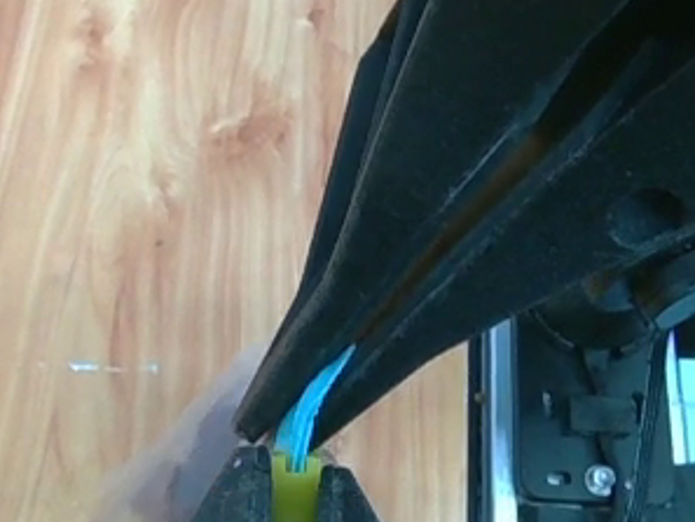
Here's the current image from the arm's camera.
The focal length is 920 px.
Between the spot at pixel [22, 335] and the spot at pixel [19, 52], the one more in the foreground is the spot at pixel [22, 335].
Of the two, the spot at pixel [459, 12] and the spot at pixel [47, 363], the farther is the spot at pixel [47, 363].
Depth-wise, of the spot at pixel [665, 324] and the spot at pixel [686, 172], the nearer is the spot at pixel [686, 172].
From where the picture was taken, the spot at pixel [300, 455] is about 13.9 cm away.
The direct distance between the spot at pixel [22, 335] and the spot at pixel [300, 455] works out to 31.6 cm.
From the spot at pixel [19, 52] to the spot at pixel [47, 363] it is 18.0 cm.
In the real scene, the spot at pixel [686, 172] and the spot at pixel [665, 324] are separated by 25.3 cm, point to point.
